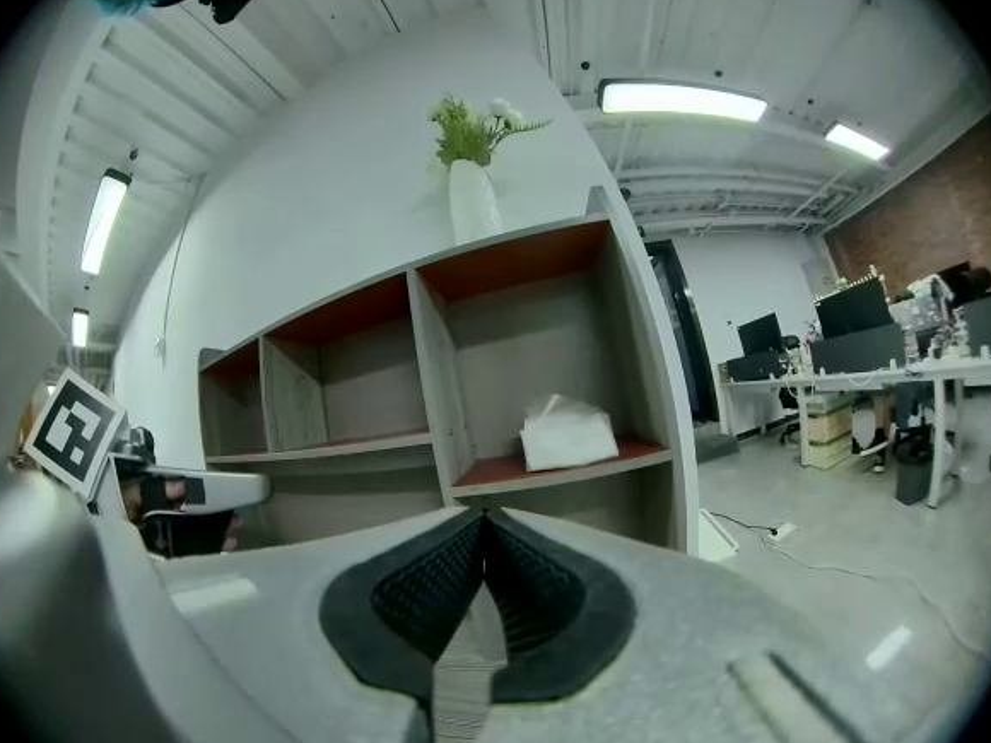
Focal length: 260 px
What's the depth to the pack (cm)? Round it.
27 centimeters.
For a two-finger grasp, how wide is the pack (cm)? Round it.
10 centimeters.
